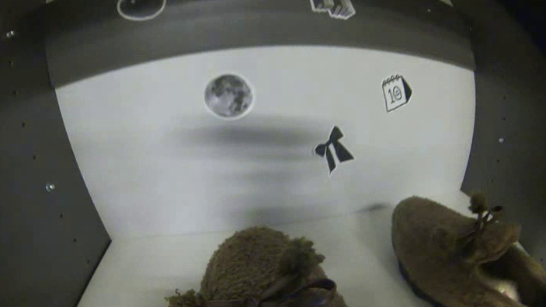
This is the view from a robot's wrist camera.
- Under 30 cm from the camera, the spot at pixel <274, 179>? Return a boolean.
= true
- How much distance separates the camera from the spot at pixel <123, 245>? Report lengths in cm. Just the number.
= 21.4
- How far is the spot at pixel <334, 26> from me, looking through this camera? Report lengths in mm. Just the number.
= 197
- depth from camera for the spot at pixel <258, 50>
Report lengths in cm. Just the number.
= 19.2
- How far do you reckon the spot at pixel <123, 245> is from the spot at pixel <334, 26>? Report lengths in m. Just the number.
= 0.329
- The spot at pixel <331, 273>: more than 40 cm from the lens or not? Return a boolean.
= false
